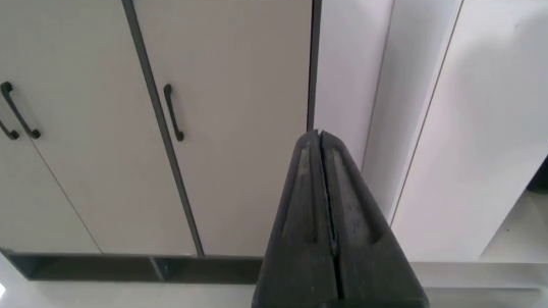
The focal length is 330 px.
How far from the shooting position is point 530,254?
63.6 cm

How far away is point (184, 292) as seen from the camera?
715 millimetres

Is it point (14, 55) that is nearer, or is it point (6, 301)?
point (14, 55)

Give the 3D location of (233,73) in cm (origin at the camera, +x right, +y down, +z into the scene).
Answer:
(-4.9, -9.8, 41.2)

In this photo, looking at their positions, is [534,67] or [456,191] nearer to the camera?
[534,67]

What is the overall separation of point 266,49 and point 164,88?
13.5 cm

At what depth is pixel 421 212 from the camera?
1.814 ft

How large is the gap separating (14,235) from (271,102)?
1.837 feet

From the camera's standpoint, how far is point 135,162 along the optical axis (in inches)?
19.94

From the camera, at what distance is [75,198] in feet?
1.844

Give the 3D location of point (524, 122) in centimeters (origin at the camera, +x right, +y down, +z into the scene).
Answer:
(34.1, -4.3, 43.3)

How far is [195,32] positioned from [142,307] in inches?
22.85

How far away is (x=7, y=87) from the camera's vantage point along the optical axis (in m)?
0.431

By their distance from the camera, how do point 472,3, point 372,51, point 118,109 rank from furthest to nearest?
point 372,51
point 118,109
point 472,3

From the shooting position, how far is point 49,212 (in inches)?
23.15

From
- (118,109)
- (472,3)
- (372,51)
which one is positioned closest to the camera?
(472,3)

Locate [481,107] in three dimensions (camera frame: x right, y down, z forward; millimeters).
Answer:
(272, -61, 421)

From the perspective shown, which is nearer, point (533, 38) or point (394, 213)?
point (533, 38)

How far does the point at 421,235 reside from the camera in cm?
59.0

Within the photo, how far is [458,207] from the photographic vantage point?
54.1cm

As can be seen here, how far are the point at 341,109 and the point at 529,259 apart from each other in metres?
0.478

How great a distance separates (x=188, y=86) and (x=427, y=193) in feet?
1.301

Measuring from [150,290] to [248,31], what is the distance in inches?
23.48
